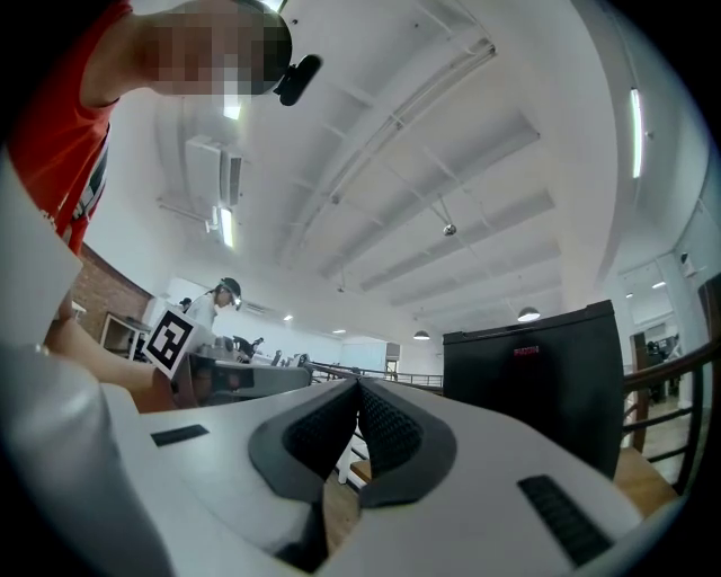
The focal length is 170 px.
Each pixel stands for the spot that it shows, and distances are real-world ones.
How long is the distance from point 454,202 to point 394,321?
440.9 centimetres

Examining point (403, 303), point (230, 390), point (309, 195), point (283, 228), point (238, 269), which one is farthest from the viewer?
point (403, 303)

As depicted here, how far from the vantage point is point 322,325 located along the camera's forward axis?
5.309 metres

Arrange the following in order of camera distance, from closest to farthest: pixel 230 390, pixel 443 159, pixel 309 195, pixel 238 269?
pixel 230 390 < pixel 443 159 < pixel 309 195 < pixel 238 269

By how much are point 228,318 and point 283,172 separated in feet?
15.256

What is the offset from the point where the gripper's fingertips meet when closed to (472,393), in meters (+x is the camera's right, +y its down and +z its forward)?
(0.268, 0.184, 0.210)

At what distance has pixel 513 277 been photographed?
3771 millimetres

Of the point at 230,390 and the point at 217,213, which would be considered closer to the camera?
the point at 230,390

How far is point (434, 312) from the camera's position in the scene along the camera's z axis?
19.393 ft

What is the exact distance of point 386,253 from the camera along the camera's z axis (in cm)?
403.0

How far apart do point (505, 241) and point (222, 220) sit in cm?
550.5

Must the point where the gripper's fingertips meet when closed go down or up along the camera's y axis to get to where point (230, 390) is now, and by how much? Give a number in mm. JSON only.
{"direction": "down", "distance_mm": 48}

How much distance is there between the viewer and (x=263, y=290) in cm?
461.4

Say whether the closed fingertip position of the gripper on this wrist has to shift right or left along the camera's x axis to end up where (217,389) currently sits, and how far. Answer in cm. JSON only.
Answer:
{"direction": "left", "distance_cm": 14.1}

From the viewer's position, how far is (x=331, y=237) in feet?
11.853

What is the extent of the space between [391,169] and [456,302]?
5.043 meters

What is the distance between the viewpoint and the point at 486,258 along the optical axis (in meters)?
3.534

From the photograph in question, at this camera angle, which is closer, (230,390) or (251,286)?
(230,390)

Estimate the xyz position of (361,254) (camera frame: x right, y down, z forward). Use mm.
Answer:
(25, -859, 3853)

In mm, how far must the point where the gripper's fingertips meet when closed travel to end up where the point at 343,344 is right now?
5754

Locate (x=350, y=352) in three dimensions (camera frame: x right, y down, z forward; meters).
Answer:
(-0.307, 2.057, 5.567)

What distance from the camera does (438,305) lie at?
571.7 cm

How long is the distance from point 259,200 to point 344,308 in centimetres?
390.5

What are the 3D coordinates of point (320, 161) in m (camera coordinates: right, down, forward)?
(-0.568, -1.871, 2.071)

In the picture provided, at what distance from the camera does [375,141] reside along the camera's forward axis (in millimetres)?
1668

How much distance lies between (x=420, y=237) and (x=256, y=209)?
3.405 m

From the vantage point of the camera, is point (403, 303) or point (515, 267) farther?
point (403, 303)
